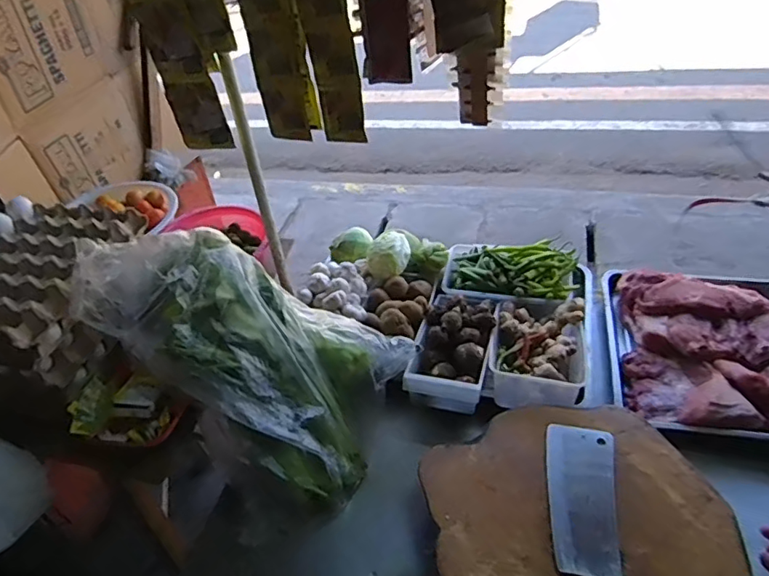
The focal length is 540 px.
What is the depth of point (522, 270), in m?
1.09
